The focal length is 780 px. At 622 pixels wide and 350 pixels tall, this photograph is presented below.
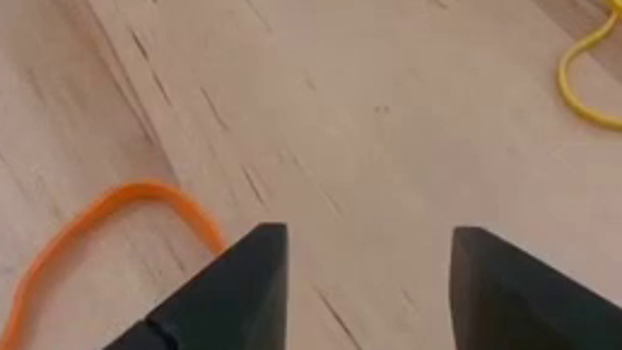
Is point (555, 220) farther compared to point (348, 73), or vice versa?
point (348, 73)

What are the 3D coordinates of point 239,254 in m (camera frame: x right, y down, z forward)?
(-0.008, 0.009, 0.094)

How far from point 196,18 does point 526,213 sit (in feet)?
0.329

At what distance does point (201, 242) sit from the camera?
0.173 m

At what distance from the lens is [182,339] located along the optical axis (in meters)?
0.071

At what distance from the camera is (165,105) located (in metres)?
0.194

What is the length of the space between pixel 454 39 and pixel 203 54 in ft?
0.219

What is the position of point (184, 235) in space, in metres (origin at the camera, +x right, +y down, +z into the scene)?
(-0.028, 0.013, 0.174)

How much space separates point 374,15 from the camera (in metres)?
0.212

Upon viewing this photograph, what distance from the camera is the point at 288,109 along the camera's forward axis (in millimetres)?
194

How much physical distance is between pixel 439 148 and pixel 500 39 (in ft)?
0.135

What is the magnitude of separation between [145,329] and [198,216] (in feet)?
0.334

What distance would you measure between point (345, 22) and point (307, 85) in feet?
0.082

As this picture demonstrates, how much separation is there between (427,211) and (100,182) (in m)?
0.076

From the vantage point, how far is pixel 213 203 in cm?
17.9

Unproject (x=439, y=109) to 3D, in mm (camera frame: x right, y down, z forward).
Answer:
(32, -17, 195)

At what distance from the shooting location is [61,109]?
0.632ft

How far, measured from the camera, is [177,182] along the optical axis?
0.596 feet

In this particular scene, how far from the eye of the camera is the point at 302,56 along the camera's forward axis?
20.4cm
